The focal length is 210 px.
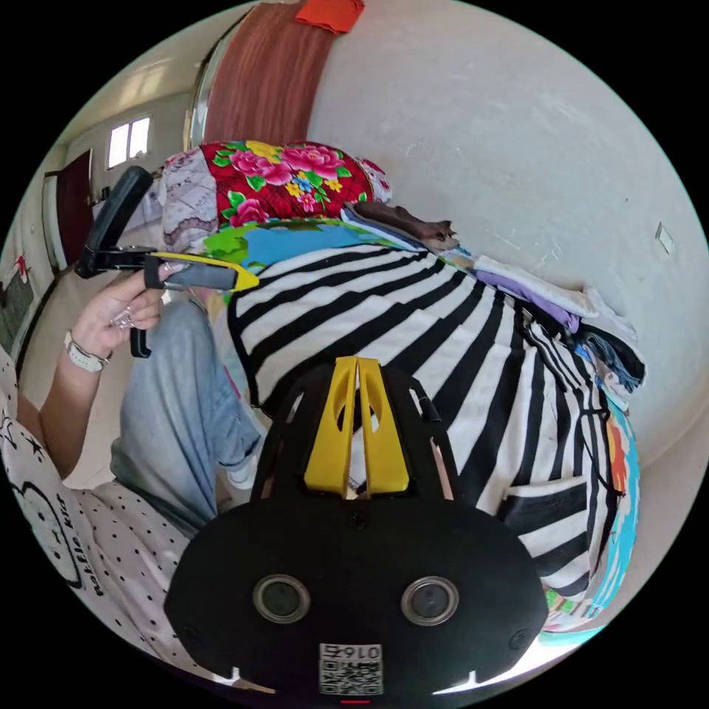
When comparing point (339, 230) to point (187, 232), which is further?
point (339, 230)

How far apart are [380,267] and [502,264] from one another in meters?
0.561

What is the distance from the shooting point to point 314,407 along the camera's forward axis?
0.272ft

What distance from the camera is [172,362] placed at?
31.4 centimetres

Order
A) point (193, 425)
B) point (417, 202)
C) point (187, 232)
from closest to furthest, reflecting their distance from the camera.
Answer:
point (193, 425), point (187, 232), point (417, 202)

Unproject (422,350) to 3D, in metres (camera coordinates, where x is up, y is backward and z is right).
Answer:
(0.015, -0.316, 0.104)

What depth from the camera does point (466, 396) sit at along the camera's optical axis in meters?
0.264

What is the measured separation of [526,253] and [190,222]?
4.454ft

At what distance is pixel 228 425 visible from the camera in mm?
492

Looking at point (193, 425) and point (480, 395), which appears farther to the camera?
point (193, 425)

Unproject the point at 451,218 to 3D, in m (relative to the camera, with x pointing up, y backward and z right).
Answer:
(0.747, -0.883, 0.507)

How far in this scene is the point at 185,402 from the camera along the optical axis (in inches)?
12.53

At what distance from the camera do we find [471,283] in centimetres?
58.7

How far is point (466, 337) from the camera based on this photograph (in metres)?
0.366

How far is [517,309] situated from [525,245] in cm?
52.3

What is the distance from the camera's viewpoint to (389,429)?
75 mm

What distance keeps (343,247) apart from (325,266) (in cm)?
14.3

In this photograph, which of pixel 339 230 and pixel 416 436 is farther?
pixel 339 230

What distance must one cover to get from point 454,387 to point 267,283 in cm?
37.4

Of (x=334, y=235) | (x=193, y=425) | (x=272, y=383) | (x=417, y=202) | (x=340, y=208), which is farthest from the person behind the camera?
(x=417, y=202)

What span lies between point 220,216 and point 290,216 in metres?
0.267

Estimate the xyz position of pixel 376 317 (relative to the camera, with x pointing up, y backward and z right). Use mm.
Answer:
(73, -354, 35)

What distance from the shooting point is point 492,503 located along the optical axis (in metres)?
0.173
